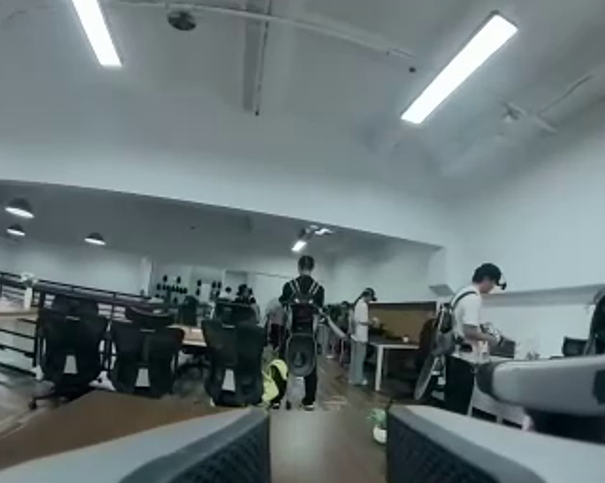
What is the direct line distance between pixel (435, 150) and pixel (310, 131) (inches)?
approx. 65.4 in
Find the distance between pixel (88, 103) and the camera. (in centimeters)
approx. 307.7 cm
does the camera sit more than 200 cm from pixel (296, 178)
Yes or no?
yes
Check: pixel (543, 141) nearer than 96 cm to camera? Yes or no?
no
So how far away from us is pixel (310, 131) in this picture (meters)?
approx. 3.504 m
